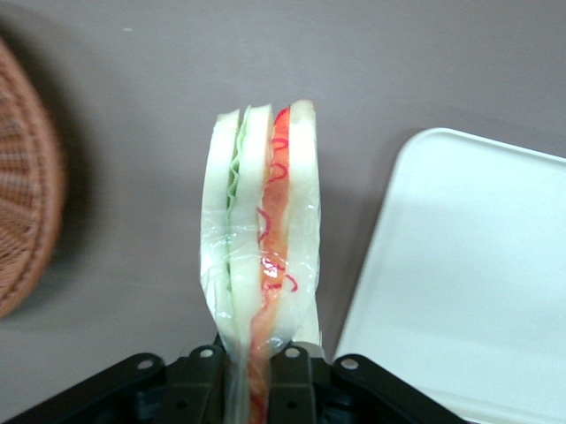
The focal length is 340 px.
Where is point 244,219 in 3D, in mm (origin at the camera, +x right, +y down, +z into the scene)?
(-15, 1, 127)

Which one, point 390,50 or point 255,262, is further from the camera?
point 390,50

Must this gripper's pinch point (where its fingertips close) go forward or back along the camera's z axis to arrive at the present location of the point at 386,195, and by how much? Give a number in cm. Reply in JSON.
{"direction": "forward", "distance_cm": 13.5}

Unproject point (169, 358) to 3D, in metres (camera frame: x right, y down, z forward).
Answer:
(-0.118, 0.144, 0.346)

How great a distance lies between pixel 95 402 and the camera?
92 mm

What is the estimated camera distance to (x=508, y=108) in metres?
0.28

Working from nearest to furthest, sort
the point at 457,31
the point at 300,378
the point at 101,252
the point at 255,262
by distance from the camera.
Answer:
the point at 300,378 → the point at 255,262 → the point at 457,31 → the point at 101,252

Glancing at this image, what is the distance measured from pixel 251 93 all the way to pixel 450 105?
0.17 m

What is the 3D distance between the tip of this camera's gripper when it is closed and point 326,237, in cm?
16.1

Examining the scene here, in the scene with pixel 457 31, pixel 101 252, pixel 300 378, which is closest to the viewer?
pixel 300 378

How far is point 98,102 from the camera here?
0.29 metres

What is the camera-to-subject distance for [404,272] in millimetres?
315

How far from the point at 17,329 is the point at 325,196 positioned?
33.3 cm

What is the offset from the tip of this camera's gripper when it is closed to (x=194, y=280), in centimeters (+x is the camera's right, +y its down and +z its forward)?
(-7.5, 0.8, 16.2)

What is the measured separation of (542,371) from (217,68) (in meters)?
0.42

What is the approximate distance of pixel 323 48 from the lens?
0.905 ft

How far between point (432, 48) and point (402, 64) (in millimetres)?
26

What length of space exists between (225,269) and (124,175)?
223mm

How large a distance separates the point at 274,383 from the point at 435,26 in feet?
0.95

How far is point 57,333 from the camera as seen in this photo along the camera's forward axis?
13.47 inches

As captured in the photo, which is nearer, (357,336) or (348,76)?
(348,76)

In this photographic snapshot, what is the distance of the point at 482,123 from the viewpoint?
28.6 centimetres

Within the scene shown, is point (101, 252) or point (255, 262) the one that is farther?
point (101, 252)

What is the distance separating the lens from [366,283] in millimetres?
318

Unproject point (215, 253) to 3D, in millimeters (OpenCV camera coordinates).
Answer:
(-26, 13, 126)

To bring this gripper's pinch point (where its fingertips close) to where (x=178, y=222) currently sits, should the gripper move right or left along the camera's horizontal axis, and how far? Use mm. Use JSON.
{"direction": "left", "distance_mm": 86}

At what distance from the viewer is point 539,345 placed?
0.33m
